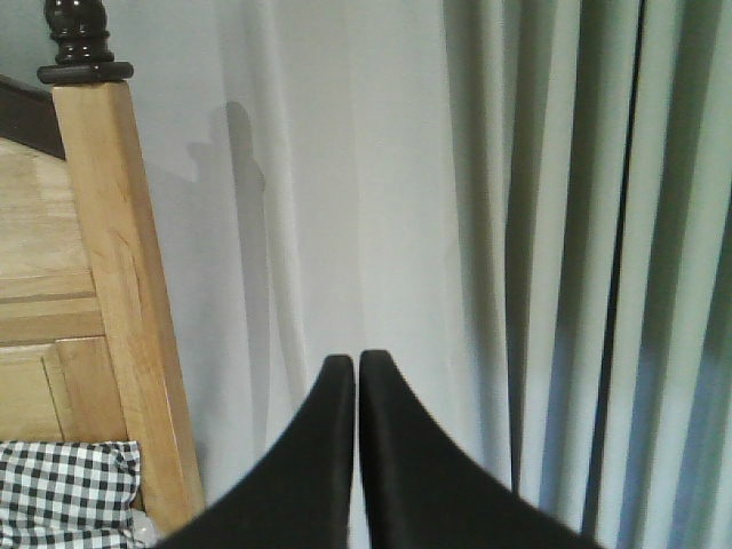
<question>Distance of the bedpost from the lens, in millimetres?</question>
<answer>658 millimeters.</answer>
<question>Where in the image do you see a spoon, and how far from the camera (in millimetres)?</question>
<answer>I'd need a view that shows the spoon, and this one doesn't.</answer>
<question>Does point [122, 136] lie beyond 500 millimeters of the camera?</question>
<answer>Yes.</answer>
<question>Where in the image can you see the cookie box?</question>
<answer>I can't see the cookie box here.</answer>
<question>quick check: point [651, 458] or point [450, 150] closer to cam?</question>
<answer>Point [450, 150].</answer>
